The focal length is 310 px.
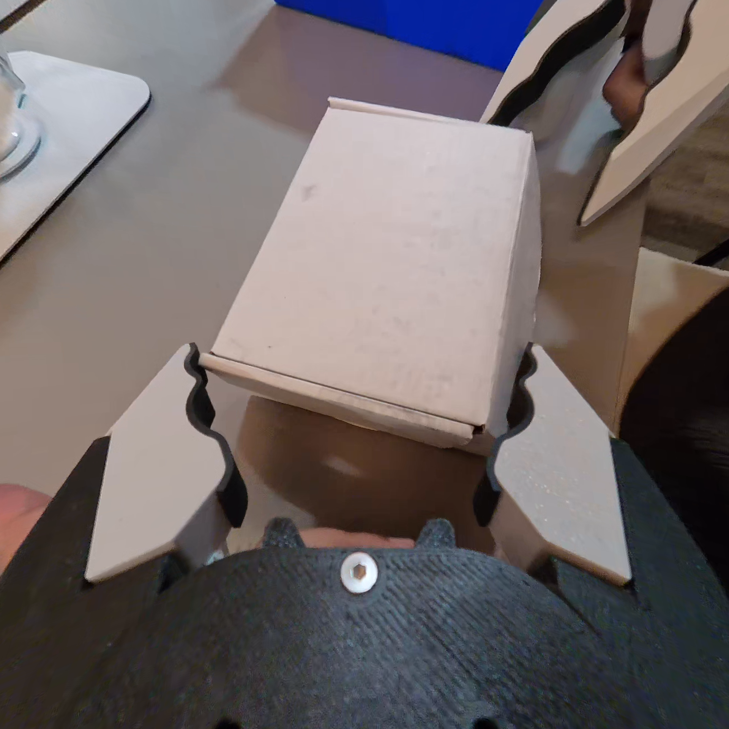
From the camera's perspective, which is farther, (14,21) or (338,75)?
(14,21)

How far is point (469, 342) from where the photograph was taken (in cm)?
11.1

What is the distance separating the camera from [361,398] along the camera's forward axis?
0.108m

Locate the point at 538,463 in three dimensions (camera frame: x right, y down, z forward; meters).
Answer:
(0.042, 0.024, 0.074)

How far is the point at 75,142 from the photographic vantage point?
0.233 metres

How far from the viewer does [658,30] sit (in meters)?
0.153

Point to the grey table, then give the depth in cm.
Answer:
(118, 316), 18.6 cm

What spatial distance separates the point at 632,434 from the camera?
224mm

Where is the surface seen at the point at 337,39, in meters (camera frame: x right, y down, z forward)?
(-0.024, -0.291, 0.274)

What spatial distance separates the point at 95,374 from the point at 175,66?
28.3cm

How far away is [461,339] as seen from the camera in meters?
0.112

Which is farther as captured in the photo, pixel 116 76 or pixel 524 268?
pixel 116 76

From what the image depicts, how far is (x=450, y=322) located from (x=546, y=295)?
10.4cm

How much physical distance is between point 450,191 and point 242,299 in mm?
102

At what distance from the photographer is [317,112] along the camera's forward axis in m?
0.242

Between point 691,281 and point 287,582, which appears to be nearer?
point 287,582

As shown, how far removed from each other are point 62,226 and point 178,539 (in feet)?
0.863

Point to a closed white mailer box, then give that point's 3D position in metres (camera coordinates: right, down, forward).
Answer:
(378,252), at (0.006, -0.046, 0.126)

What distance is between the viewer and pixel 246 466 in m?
0.154
